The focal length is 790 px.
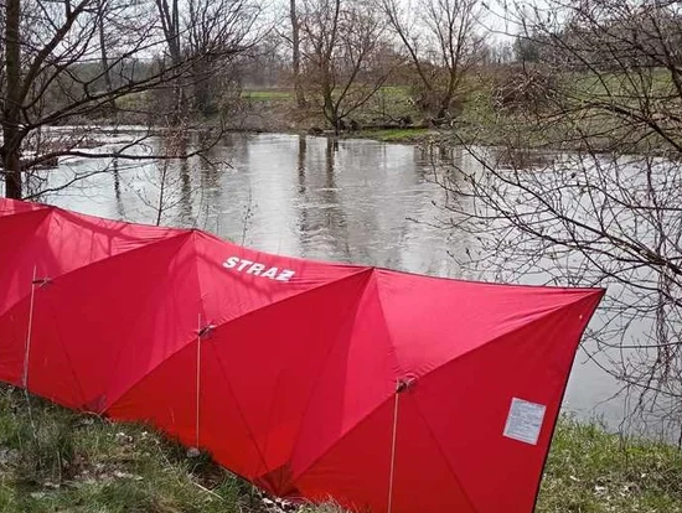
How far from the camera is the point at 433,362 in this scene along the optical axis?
14.7 ft

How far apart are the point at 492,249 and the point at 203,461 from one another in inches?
108

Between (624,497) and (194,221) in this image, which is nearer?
(624,497)

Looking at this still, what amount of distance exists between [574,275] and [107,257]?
11.6ft

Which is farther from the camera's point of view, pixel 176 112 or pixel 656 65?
pixel 176 112

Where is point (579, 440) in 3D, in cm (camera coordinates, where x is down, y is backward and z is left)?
(155, -660, -200)

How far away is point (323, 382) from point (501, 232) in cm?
245

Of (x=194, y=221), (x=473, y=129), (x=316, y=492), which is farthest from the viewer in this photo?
(x=194, y=221)

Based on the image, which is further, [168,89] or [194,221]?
[194,221]

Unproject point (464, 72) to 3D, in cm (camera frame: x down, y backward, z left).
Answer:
(-428, -1860, -286)

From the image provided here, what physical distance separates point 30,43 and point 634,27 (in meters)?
6.86

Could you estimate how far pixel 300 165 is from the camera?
25.6m

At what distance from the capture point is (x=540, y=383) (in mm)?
4234

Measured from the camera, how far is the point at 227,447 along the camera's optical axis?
5.07m

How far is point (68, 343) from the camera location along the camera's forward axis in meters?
5.88

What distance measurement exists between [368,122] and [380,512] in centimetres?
3467

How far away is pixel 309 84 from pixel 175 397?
35060mm

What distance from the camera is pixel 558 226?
622cm

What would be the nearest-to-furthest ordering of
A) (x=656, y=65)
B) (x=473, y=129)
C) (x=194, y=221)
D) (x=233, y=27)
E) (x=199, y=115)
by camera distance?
(x=656, y=65), (x=473, y=129), (x=233, y=27), (x=199, y=115), (x=194, y=221)

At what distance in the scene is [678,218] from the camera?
5.72 metres

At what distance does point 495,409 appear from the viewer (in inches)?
169

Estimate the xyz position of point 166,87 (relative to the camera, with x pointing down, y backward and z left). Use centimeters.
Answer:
(-212, -989, 219)

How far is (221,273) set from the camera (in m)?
5.50
